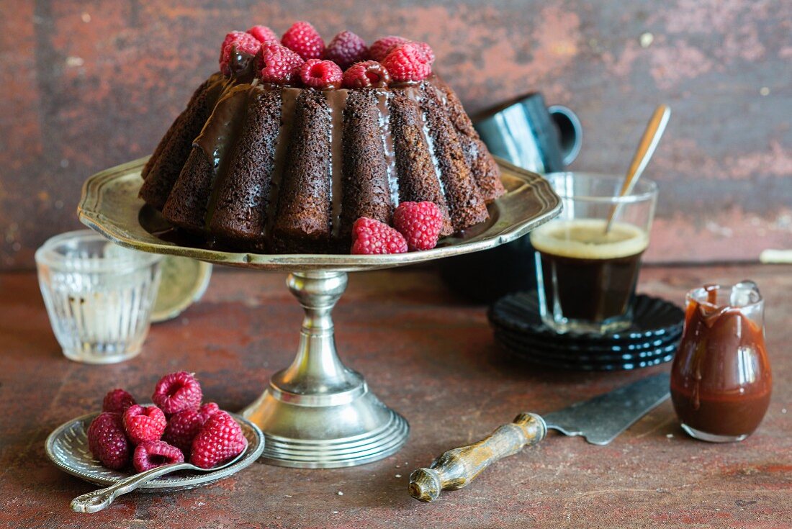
The distance of the cake server knife at (536, 427) from the chocolate bundt cake at (317, 147) is about 0.177 m.
The camera sees the silver cake stand at a depth of 0.746 m.
Of the two objects, the chocolate bundt cake and the small silver plate, the larger is the chocolate bundt cake.
The span of the silver cake stand along its longest direction is 0.239 m.
The estimated distance from the small silver plate at (94, 473) to the silver cake stand at (315, 376) is 0.125 m.
